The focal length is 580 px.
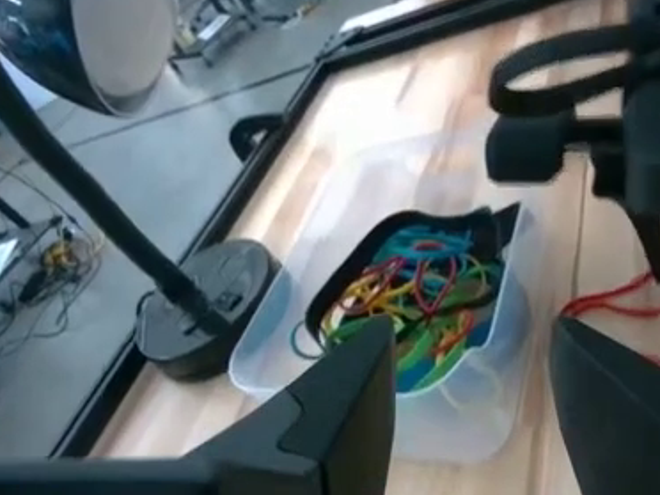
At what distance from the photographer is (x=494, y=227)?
1.188 feet

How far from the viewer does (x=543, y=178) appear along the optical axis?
0.882ft

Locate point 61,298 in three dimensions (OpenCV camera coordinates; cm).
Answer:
(-124.0, 24.0, 291.7)

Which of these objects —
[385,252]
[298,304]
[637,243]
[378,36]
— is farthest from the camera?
[378,36]

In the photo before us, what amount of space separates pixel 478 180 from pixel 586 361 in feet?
1.26

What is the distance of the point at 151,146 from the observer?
386.1 centimetres

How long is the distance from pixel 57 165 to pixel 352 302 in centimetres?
22.6

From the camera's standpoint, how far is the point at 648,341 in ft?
0.91

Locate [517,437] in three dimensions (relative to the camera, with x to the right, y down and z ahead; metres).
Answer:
(0.096, 0.098, 0.284)

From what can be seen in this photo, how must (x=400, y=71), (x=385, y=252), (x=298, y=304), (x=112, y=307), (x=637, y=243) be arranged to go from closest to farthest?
(x=637, y=243) → (x=385, y=252) → (x=298, y=304) → (x=400, y=71) → (x=112, y=307)

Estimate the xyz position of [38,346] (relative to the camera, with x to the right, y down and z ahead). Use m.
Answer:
(-1.235, 0.427, 2.690)

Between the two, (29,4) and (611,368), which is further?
(29,4)

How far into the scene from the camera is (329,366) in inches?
3.30

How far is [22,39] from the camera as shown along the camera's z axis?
0.984ft

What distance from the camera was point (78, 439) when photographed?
470mm

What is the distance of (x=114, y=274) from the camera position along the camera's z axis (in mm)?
2830

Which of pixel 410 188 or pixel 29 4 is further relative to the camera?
pixel 410 188

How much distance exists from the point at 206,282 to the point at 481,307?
254 mm

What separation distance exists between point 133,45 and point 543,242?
0.27m

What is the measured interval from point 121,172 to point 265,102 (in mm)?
1042

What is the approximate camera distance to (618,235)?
33.7 cm

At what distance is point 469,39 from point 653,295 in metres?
0.43

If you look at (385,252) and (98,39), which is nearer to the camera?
(98,39)
